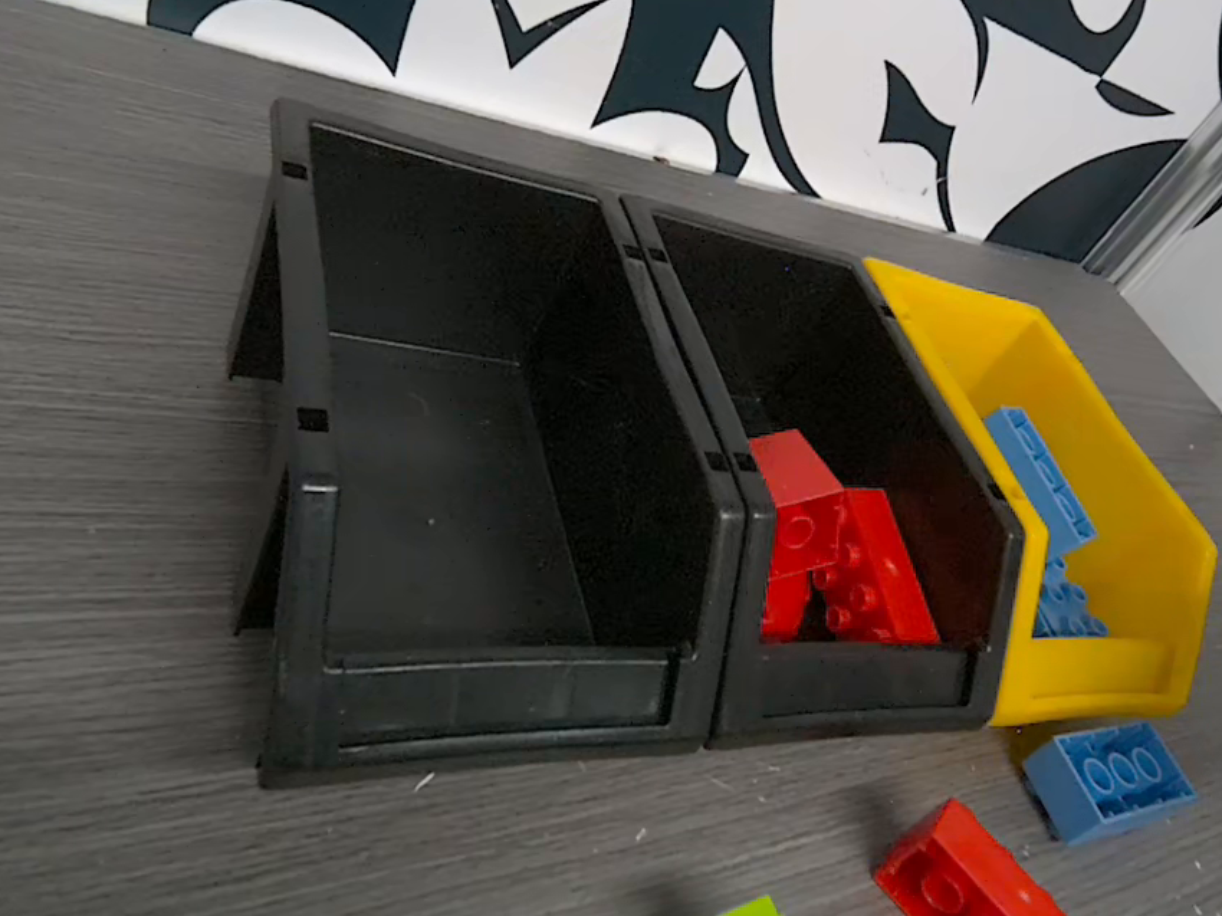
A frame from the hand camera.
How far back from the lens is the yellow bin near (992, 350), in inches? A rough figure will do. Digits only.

19

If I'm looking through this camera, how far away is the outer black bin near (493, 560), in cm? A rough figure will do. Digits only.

32

